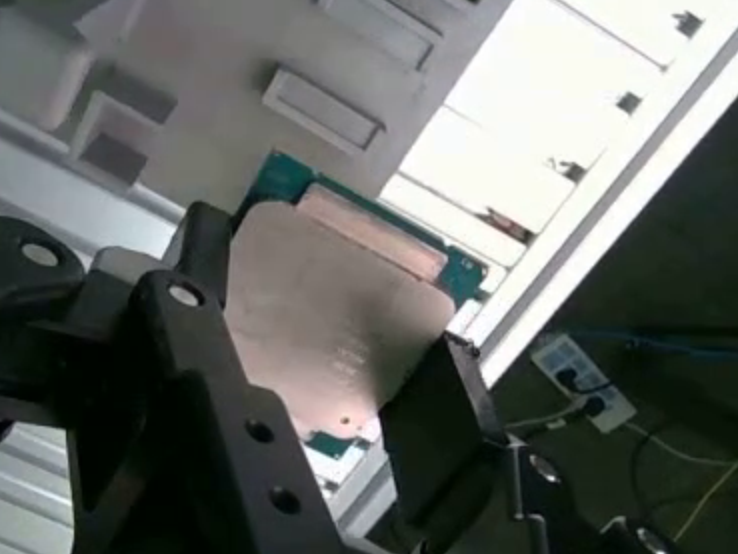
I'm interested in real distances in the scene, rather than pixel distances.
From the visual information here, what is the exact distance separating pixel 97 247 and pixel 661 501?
1472 mm

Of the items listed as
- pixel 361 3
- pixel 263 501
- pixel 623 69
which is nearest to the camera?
pixel 263 501

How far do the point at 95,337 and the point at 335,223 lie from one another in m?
0.053

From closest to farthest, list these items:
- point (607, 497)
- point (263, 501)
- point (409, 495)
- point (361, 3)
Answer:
point (263, 501), point (409, 495), point (361, 3), point (607, 497)

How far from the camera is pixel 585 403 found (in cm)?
146.1

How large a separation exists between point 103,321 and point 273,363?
5.1cm

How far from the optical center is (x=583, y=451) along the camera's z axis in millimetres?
1541

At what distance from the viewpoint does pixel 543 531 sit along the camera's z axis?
102 millimetres

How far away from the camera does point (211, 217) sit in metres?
0.141

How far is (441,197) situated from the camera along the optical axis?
41.5 centimetres

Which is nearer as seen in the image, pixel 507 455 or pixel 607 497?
pixel 507 455

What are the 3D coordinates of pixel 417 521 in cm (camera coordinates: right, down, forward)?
(0.8, 4.2, 13.5)

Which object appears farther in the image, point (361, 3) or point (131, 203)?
point (131, 203)

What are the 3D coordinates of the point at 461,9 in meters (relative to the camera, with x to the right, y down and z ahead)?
(0.037, -0.111, 0.345)

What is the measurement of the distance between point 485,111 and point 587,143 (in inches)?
2.10

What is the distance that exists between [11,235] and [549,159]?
0.339 m

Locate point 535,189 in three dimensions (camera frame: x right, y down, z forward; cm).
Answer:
(8.2, -4.3, 41.5)

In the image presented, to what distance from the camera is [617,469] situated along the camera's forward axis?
1.570 meters

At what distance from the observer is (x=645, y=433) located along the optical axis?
1.525 metres

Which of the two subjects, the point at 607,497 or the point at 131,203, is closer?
the point at 131,203

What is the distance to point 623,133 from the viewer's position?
404 mm

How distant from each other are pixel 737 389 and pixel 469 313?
3.885ft

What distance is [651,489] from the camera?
5.235ft
